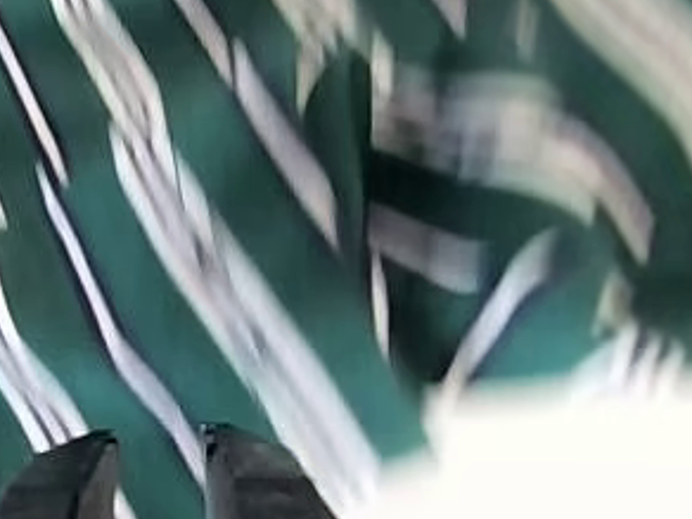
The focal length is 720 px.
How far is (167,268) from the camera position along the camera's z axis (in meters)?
0.136

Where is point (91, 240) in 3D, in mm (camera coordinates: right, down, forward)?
(-50, -4, 139)

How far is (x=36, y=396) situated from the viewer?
13.1 cm

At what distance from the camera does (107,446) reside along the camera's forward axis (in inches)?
3.22

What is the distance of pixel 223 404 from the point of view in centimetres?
13.1

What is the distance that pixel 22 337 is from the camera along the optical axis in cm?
13.4

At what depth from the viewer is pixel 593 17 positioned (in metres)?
0.175

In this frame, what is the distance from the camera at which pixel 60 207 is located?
0.475 feet

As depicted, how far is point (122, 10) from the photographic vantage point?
0.541 feet

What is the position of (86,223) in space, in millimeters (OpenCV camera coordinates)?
(-52, -8, 141)

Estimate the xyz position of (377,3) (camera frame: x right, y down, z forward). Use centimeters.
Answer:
(0.6, -5.5, 17.0)

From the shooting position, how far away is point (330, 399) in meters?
0.134
